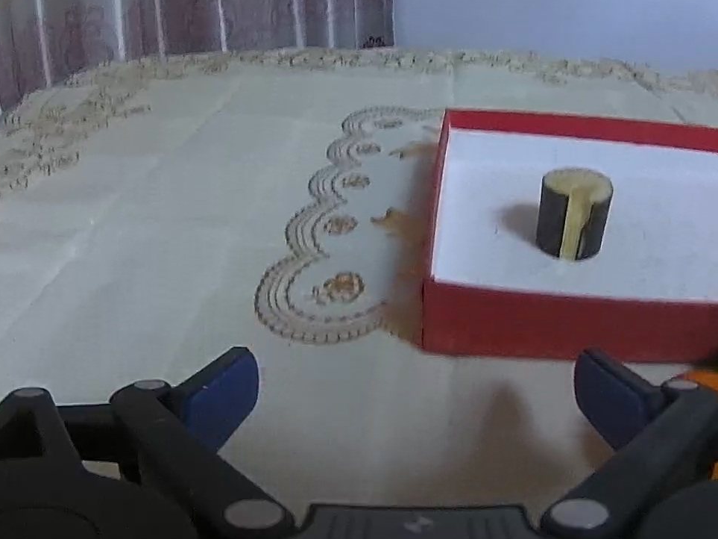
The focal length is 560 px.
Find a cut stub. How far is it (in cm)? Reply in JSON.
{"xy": [575, 213], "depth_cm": 24.8}
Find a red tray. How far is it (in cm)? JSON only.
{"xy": [695, 325], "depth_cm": 18.7}
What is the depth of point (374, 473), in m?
0.162
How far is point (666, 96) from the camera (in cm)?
52.9
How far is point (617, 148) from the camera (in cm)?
35.1
